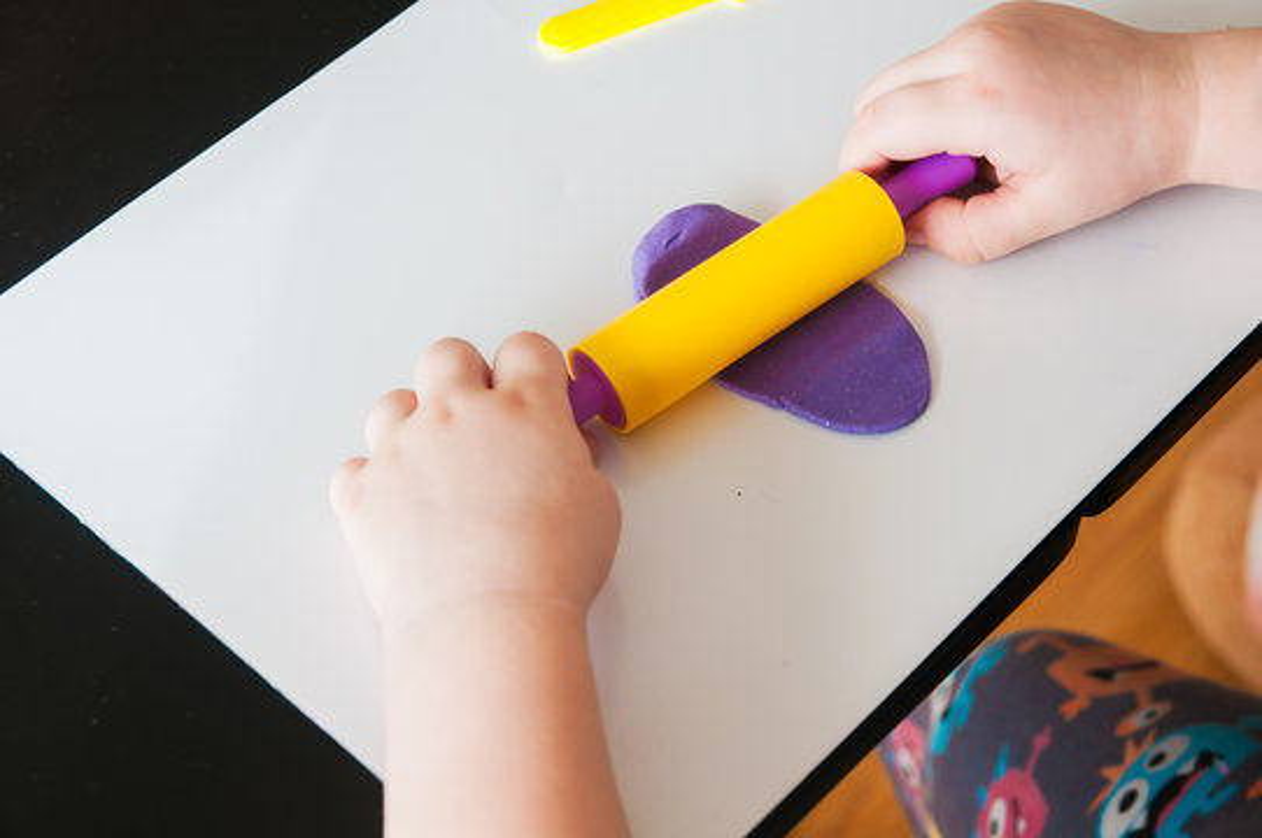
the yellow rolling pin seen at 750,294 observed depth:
0.40 meters
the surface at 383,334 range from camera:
0.42 meters
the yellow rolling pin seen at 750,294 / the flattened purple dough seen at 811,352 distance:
0.02 meters
